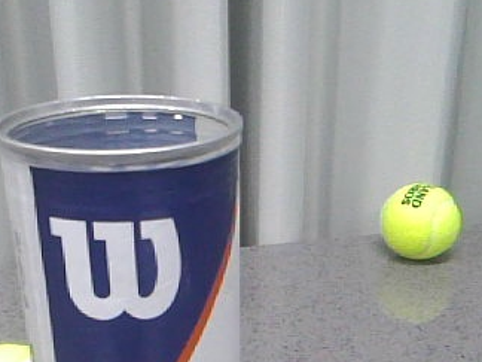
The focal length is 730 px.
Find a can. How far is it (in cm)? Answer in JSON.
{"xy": [119, 181], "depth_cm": 19.1}
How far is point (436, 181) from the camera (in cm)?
70.2
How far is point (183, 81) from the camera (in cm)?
61.5
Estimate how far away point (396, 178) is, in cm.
69.8
